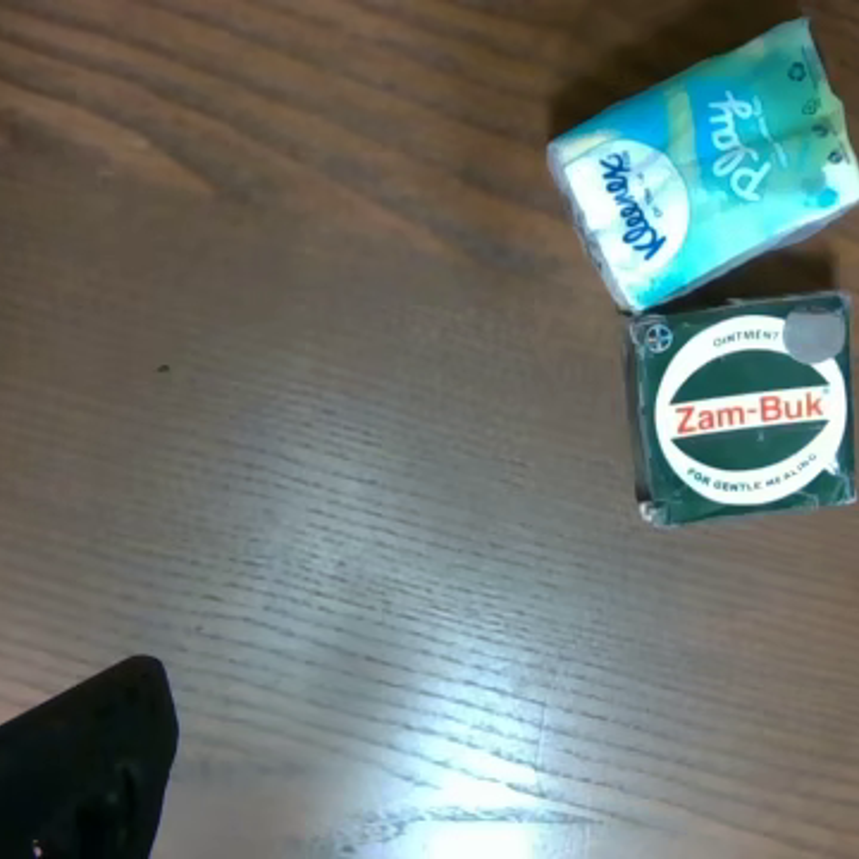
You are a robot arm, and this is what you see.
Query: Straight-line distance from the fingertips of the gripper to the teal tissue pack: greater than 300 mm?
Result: no
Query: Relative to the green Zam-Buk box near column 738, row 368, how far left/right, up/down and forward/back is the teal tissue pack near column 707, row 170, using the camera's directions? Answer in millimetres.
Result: left 13 mm, up 50 mm, back 20 mm
